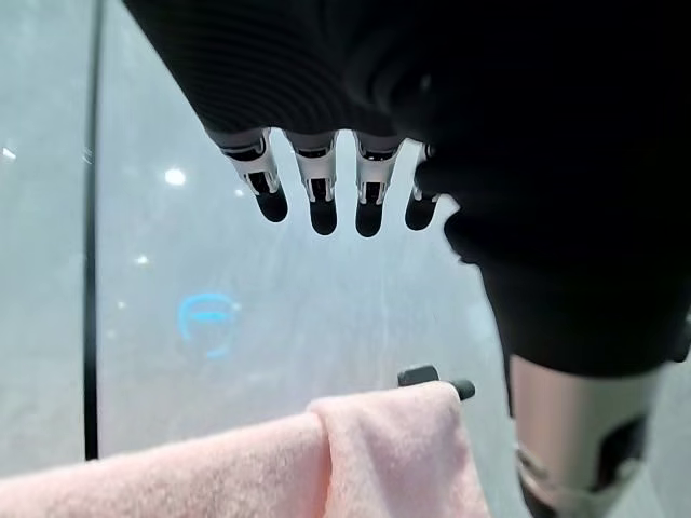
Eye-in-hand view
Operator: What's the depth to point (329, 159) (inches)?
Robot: 5.3 in.
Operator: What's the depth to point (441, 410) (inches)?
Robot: 10.4 in.
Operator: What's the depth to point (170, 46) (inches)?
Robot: 2.6 in.
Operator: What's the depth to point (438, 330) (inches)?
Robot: 15.5 in.
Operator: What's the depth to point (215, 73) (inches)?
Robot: 2.8 in.
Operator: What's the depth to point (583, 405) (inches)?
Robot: 2.6 in.
